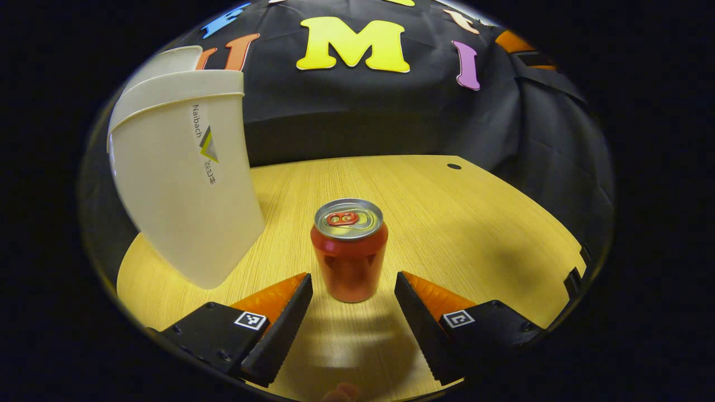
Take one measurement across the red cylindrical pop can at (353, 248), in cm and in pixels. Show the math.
Actual size: about 5.5 cm
Opposite edges: (317, 259), (387, 239)
Apparent size = sqrt((387 - 317)^2 + (259 - 239)^2) = 73 px
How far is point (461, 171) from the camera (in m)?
0.491
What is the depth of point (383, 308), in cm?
15.7
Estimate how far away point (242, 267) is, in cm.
19.8
